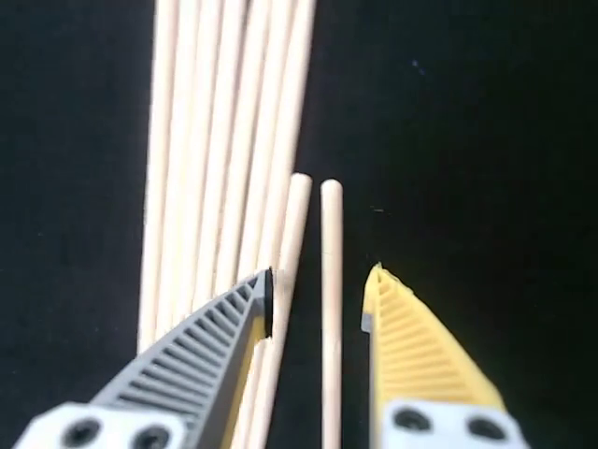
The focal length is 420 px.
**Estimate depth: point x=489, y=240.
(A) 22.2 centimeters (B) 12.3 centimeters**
B

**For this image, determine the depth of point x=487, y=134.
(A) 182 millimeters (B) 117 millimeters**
B

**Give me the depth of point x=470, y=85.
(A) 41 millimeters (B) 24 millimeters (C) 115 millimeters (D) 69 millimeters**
C

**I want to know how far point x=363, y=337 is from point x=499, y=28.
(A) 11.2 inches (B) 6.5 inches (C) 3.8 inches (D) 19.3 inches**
C

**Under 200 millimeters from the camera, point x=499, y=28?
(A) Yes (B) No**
A

